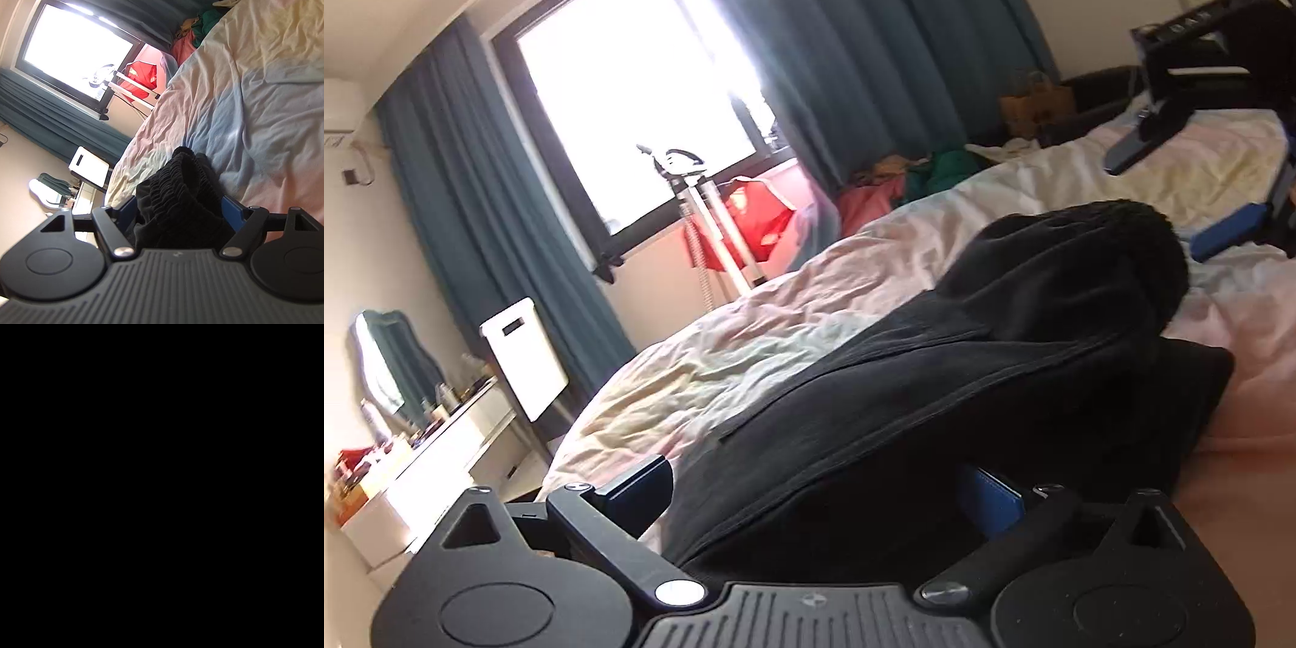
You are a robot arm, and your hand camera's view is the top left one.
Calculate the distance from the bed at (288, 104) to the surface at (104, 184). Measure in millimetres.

Approx. 1608 millimetres.

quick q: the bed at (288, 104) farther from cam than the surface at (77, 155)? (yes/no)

No.

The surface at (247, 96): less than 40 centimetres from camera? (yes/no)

Yes.

